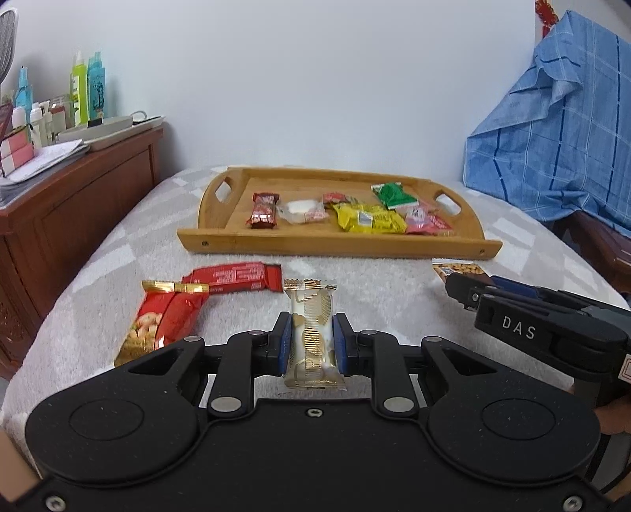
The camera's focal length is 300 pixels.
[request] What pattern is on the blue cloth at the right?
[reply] Checked, with darker blue lines
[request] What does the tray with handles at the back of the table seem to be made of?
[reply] Light-coloured wood
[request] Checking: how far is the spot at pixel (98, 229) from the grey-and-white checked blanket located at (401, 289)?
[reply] It's about 0.452 m.
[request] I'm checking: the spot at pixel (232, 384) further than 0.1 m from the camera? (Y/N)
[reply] N
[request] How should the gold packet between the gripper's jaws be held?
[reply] Gently, without crushing what's inside
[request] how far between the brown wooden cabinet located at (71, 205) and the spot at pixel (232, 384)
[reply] 0.409 m
